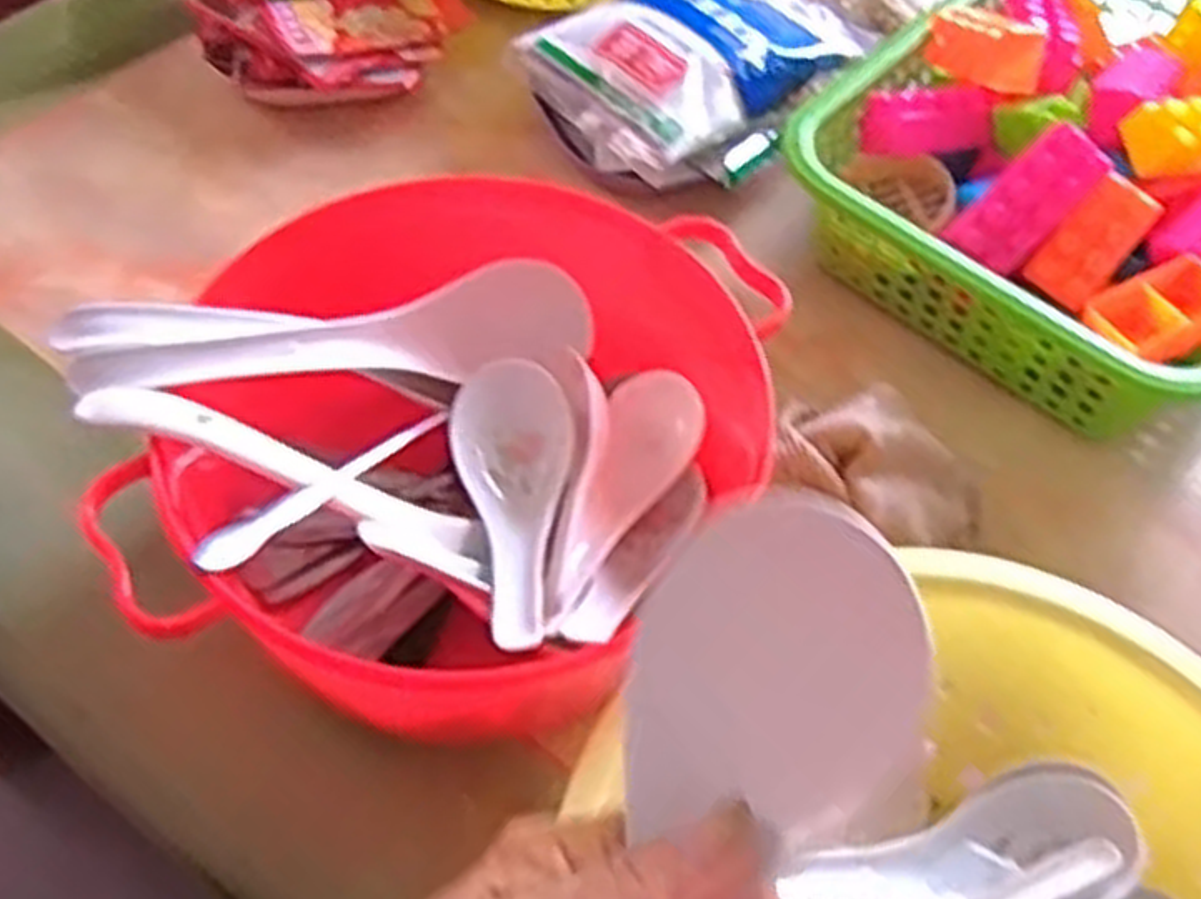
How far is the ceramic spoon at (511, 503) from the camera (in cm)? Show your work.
Opposite edges: (511, 357), (511, 652)
Actual span parallel to the image plane: about 11.0 cm
Span in the image = 652 - 357 = 295 px
Focal length: about 1240 px
Depth = focal length * actual span / span in the image = 1240 * 11.0 / 295 = 46.2 cm
